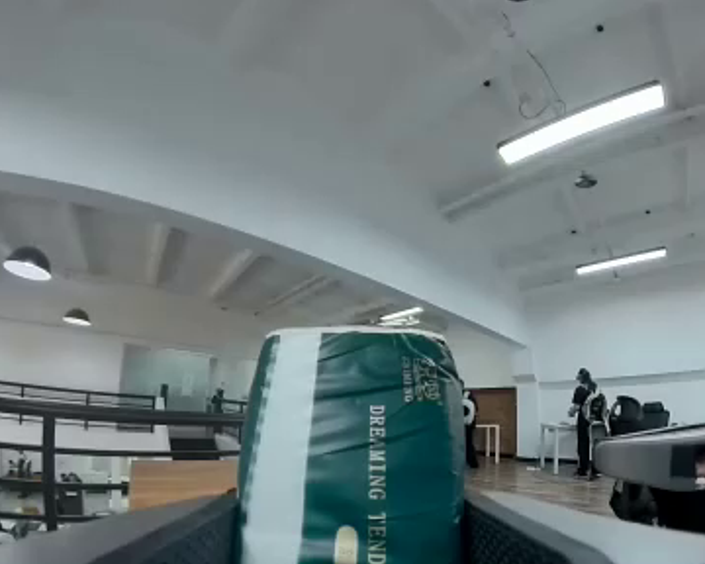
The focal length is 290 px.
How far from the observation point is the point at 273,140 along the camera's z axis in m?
2.311

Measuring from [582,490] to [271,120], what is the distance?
5.104m

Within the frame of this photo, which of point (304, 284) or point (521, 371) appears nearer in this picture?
point (521, 371)

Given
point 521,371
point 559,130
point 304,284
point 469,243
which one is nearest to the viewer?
point 559,130

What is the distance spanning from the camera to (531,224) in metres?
3.914

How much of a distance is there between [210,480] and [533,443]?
5.524 meters

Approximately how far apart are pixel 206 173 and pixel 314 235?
86.9 cm

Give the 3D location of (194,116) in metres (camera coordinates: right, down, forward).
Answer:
(-1.080, -1.213, 1.918)

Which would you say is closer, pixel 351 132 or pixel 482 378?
pixel 351 132

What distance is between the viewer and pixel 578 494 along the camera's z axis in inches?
92.61

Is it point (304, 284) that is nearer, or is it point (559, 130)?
point (559, 130)

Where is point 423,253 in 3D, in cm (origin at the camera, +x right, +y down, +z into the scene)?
(77.2, -32.3, 324.3)

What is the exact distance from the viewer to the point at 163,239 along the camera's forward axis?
15.102 feet

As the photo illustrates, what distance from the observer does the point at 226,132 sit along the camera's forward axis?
205.1 cm

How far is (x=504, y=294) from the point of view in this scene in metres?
4.612

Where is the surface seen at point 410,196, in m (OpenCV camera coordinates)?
(0.639, -0.969, 3.365)

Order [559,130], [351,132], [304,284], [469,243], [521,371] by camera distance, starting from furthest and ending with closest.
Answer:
[304,284] → [521,371] → [469,243] → [351,132] → [559,130]

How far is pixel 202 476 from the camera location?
0.937 m

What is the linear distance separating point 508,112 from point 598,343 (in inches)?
158.49

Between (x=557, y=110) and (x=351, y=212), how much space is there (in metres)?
2.159

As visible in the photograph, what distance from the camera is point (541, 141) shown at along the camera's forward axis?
1936mm

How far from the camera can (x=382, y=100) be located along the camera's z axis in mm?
2635

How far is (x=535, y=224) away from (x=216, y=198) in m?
4.011
